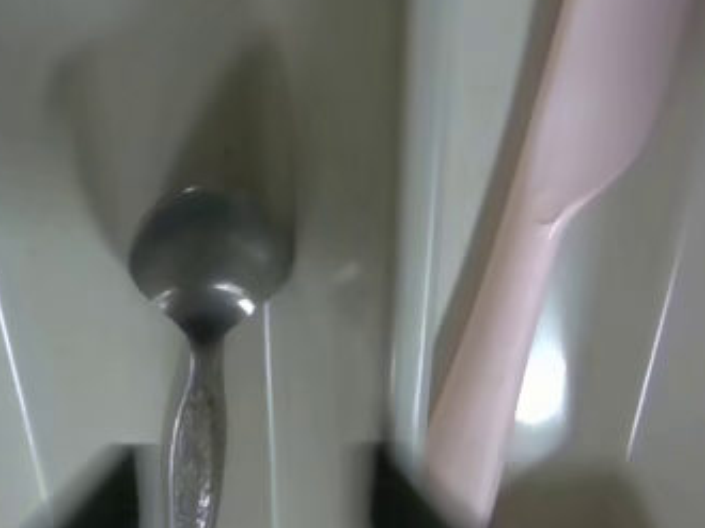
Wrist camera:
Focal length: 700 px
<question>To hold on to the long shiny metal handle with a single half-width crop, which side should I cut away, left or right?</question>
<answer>right</answer>
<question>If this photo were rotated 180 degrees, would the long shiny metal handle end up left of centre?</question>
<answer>no</answer>
